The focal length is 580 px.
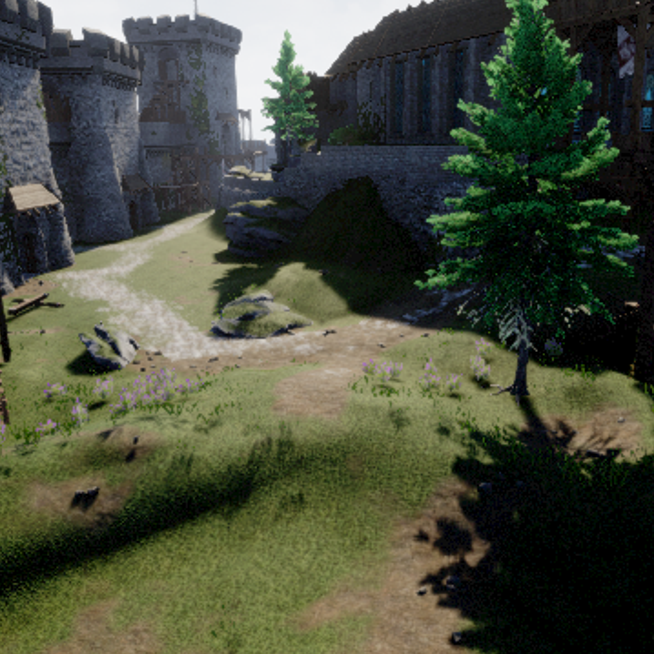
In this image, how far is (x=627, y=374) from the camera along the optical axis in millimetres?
17529

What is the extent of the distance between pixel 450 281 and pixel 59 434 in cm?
1079

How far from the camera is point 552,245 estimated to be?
15309 millimetres

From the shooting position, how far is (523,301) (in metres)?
16.4

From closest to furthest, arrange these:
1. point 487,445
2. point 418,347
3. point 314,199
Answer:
point 487,445 → point 418,347 → point 314,199

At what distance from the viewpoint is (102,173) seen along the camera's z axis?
5025cm

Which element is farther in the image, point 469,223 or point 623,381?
point 623,381

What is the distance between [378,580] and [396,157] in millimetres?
26214

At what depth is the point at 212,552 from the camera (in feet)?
41.6

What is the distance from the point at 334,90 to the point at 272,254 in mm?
18920

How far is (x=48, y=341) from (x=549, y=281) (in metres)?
20.9

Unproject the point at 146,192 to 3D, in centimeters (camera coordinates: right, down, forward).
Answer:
(-1818, -1395, 5945)

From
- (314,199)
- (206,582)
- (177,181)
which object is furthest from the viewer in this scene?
(177,181)

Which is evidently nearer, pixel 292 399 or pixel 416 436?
pixel 416 436

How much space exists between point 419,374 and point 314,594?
30.8ft

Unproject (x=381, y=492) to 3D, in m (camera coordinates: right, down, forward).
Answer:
(1.29, 3.69, 13.63)

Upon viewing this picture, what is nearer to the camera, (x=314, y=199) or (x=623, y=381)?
(x=623, y=381)

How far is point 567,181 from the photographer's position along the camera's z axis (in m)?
15.1

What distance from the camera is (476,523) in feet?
40.7

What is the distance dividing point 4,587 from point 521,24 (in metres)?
16.4

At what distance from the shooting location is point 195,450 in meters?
14.6

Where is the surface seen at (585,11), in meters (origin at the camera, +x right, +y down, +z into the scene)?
(13.20, -16.09, 27.41)

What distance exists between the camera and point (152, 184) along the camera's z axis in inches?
2373
